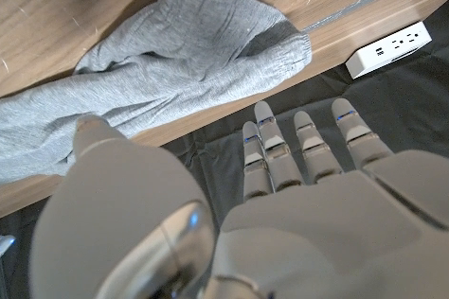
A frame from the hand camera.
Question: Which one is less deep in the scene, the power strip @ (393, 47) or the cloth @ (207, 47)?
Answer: The cloth is nearer.

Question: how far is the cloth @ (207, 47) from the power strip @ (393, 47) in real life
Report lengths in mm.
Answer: Close to 495 mm.

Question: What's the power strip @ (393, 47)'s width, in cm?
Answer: About 4.8 cm, judging by the image.

